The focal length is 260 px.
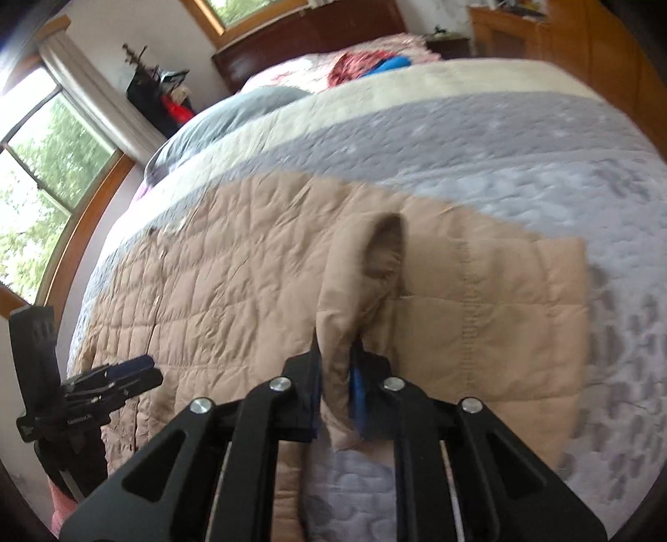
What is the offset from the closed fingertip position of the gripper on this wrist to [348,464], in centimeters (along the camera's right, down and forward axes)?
(0.8, 8.5, 0.1)

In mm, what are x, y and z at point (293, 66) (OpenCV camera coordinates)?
(-338, -1695, 1563)

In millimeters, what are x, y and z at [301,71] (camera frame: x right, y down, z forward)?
(-259, -1566, 1516)

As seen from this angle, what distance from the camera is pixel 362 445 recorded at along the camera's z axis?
0.424ft

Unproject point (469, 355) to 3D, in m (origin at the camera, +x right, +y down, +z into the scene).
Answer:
(0.075, 0.046, 0.123)

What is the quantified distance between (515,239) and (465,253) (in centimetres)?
4.4

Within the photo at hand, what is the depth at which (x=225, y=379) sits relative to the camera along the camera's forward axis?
0.594 ft

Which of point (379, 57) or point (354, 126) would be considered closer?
point (354, 126)

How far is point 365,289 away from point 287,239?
0.454 ft

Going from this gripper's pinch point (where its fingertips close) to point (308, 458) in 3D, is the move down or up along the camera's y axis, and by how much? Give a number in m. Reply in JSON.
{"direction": "down", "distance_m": 0.089}

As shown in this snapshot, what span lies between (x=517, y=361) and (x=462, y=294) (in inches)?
2.17

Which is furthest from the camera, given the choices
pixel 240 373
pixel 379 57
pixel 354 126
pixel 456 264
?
pixel 379 57

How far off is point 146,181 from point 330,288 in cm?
111.3

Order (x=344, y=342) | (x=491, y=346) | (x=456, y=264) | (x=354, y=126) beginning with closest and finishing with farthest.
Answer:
(x=344, y=342), (x=491, y=346), (x=456, y=264), (x=354, y=126)

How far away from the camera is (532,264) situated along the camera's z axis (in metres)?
0.14

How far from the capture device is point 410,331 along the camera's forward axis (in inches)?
5.53

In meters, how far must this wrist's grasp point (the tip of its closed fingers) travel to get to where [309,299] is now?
0.06

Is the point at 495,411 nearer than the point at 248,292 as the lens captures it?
Yes

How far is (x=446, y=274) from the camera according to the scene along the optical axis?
15.2 cm

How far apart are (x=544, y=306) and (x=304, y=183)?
248 millimetres

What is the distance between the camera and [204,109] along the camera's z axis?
2.01 m

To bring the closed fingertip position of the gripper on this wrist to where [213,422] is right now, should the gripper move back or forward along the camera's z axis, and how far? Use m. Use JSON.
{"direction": "back", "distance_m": 0.070}

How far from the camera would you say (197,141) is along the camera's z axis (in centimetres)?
74.0

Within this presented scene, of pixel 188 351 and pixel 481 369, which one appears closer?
pixel 481 369

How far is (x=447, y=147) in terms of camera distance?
0.22 metres

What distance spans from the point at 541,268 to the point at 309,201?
213mm

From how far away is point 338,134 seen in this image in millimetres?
293
